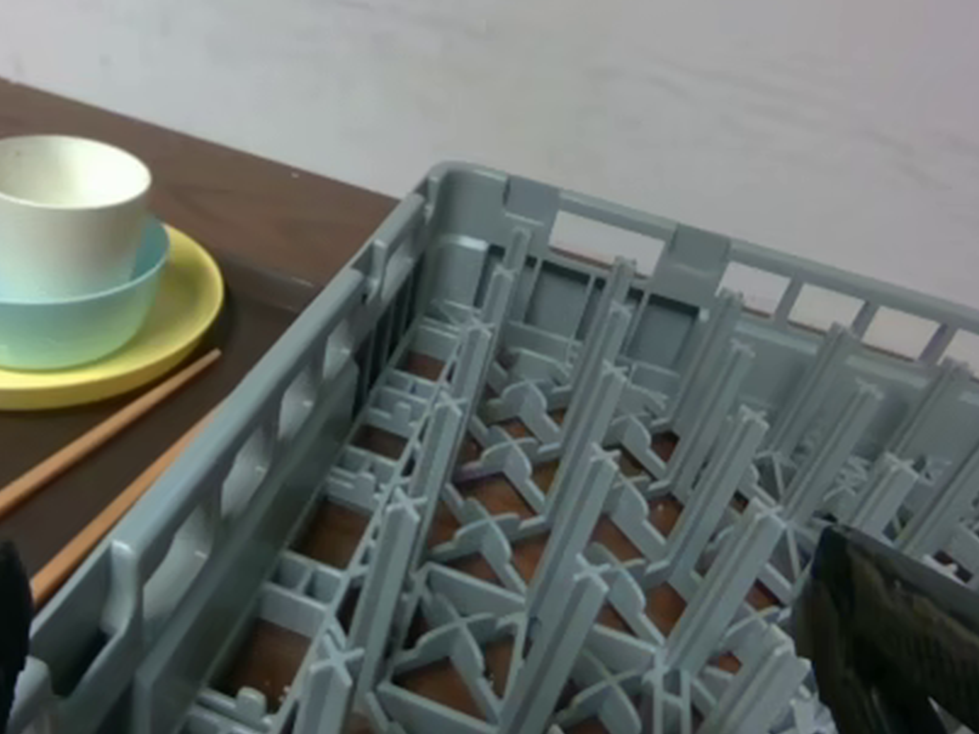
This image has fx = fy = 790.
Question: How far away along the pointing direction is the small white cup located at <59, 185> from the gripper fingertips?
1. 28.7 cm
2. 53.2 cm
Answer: 1.

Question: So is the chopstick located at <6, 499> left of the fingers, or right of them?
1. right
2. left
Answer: 2.

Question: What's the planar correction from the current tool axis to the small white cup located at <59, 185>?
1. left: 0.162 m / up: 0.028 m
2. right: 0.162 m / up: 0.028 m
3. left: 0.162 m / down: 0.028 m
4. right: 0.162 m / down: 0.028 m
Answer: 3.

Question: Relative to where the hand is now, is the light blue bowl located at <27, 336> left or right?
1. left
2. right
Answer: 1.

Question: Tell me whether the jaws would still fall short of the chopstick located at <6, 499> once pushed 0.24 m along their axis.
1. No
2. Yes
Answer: 1.

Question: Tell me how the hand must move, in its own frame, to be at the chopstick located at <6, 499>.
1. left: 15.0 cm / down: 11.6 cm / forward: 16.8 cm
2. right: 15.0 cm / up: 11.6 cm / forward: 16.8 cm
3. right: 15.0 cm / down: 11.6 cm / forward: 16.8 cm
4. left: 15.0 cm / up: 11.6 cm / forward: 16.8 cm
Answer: 1.

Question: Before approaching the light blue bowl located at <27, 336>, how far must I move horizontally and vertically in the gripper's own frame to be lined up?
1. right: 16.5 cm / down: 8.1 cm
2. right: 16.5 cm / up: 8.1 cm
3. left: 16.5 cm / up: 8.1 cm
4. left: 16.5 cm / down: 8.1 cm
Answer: 4.

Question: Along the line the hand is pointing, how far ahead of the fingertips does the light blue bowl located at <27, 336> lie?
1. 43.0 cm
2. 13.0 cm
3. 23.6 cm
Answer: 3.

